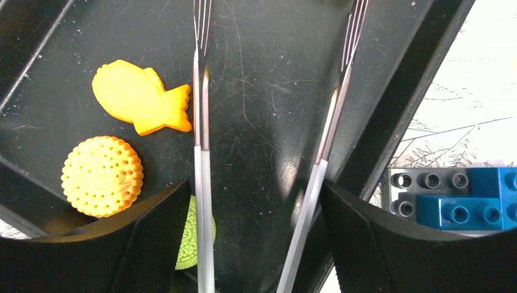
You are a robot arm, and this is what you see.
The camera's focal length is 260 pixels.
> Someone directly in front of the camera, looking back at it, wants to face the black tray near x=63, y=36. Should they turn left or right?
right
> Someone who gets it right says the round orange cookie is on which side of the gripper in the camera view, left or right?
left
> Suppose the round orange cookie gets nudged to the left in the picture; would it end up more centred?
no
